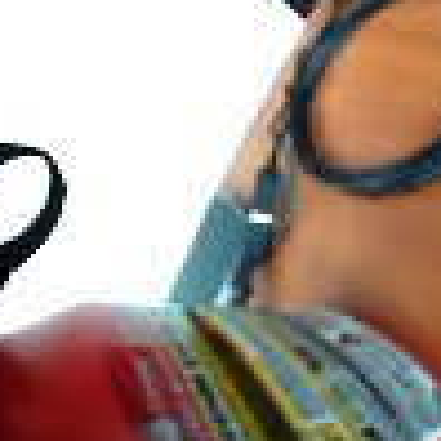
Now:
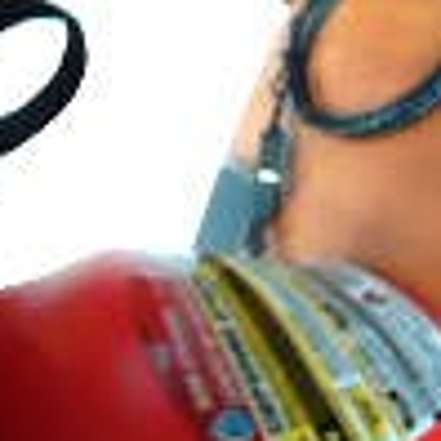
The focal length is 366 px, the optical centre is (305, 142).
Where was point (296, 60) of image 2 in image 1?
[299, 96]
